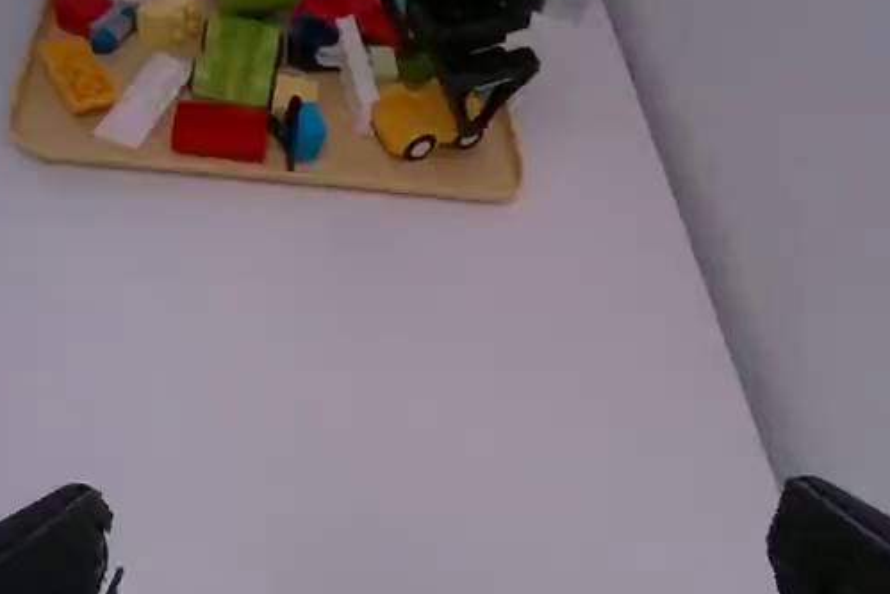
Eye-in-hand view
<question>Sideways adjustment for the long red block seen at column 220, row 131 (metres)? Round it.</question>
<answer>Left by 0.16m.</answer>
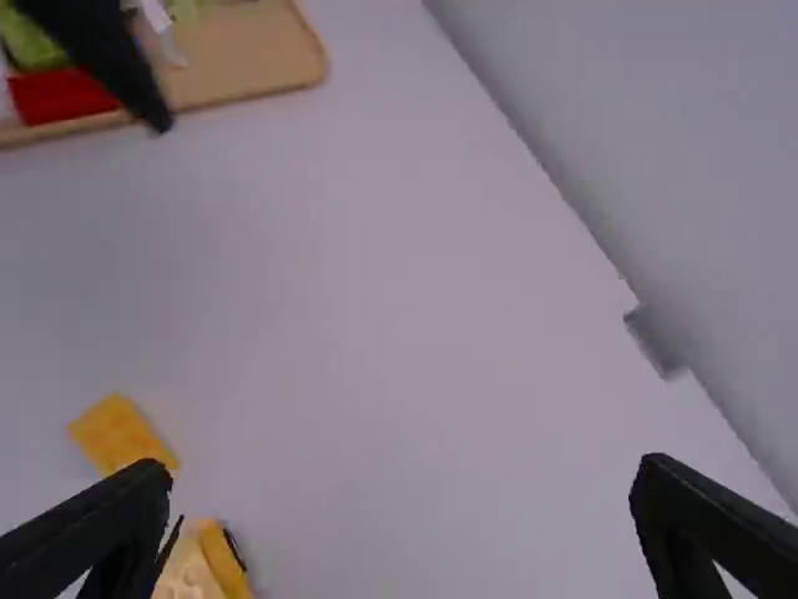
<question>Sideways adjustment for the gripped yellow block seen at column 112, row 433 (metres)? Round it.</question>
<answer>Left by 0.17m.</answer>
